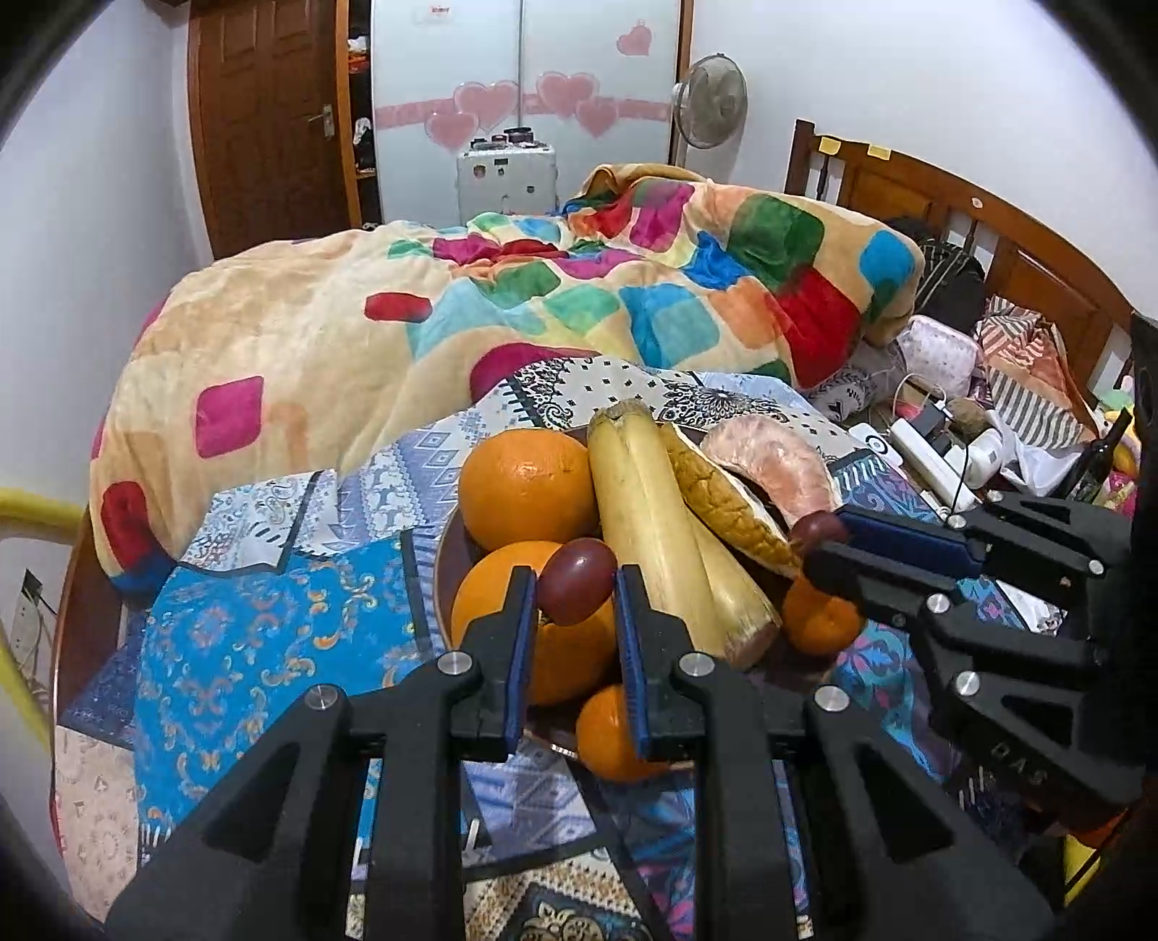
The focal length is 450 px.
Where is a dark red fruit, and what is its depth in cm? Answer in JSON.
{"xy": [577, 591], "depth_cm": 11.2}
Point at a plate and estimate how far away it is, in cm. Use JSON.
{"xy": [444, 565], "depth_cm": 19.3}
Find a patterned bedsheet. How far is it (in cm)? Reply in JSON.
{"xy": [239, 652], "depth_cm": 16.2}
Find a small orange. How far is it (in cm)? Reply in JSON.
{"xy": [612, 735], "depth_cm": 11.4}
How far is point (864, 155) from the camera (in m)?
0.929
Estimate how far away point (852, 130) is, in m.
0.932
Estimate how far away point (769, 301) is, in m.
0.531
